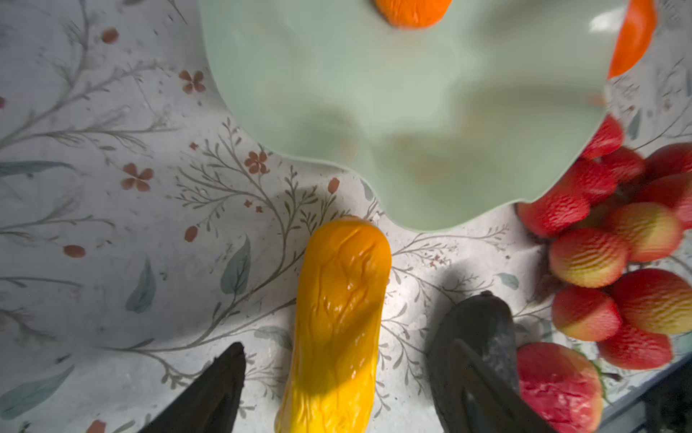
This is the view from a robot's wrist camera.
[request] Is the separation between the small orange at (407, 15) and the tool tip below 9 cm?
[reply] no
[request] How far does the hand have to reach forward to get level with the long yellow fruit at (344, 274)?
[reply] About 2.8 cm.
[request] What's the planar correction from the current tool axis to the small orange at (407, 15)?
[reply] Right by 3.8 cm / up by 12.2 cm.
